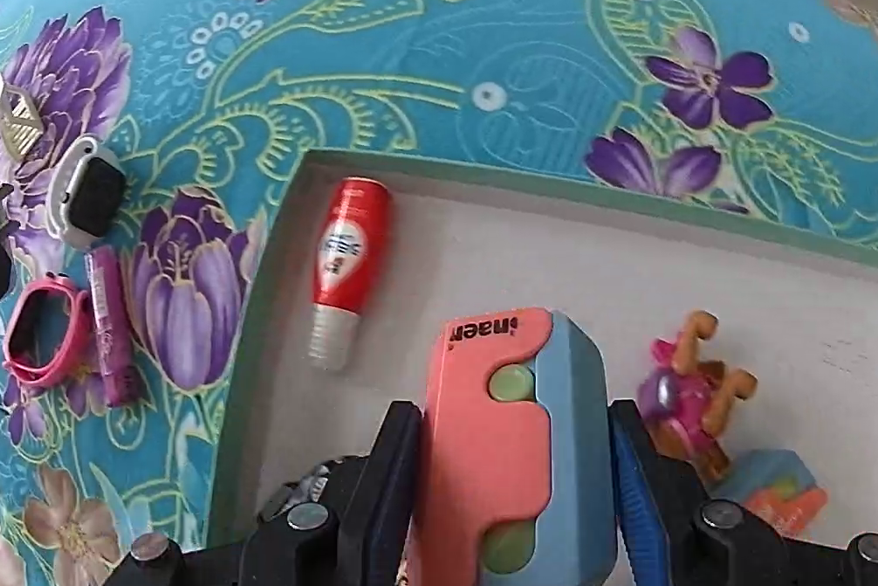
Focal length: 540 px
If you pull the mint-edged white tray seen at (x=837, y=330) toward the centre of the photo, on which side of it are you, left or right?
Left
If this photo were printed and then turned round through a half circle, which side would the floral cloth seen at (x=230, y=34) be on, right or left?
Right
